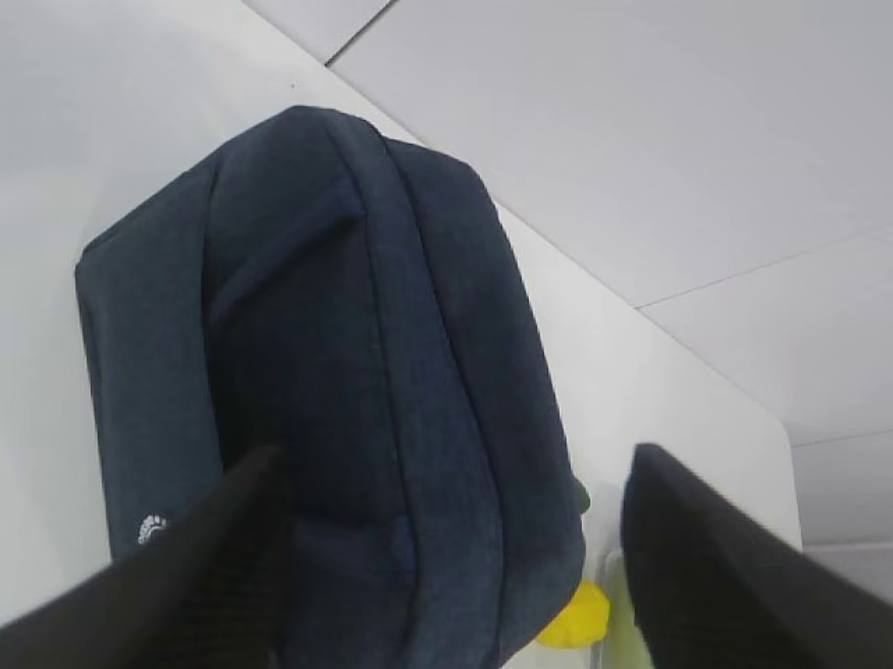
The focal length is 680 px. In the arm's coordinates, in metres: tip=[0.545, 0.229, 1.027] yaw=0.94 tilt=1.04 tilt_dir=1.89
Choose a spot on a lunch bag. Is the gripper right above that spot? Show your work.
Lunch bag: pixel (364, 378)
Spot straight below the gripper: (13, 557)
Error right in the picture ≈ 0.038 m
Error up in the picture ≈ 0.048 m
Picture right, in the arm's axes = (cos(yaw), sin(yaw)) = (cos(0.94), sin(0.94)) = (0.590, 0.808)
Picture up, in the arm's axes = (-sin(yaw), cos(yaw)) = (-0.808, 0.590)
Move = error right × picture right + error up × picture up = 0.038 × (0.590, 0.808) + 0.048 × (-0.808, 0.590) = (-0.016, 0.059) m
Goal = tip + move = (0.545, 0.229) + (-0.016, 0.059) = (0.529, 0.288) m
Length of the move = √((-0.016)² + 0.059²) = 0.061 m
Lined up (within 0.02 m)? 0.061 ≥ 0.02, so no
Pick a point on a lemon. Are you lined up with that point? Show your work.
Lemon: pixel (579, 616)
Spot straight below the gripper: (13, 557)
Error right in the picture ≈ 0.345 m
Error up in the picture ≈ -0.022 m
Picture right, in the arm's axes = (cos(yaw), sin(yaw)) = (cos(0.94), sin(0.94)) = (0.590, 0.808)
Picture up, in the arm's axes = (-sin(yaw), cos(yaw)) = (-0.808, 0.590)
Move = error right × picture right + error up × picture up = 0.345 × (0.590, 0.808) + (-0.022) × (-0.808, 0.590) = (0.221, 0.266) m
Goal = tip + move = (0.545, 0.229) + (0.221, 0.266) = (0.766, 0.495) m
Length of the move = √(0.221² + 0.266²) = 0.346 m
Lined up (within 0.02 m)? 0.346 ≥ 0.02, so no
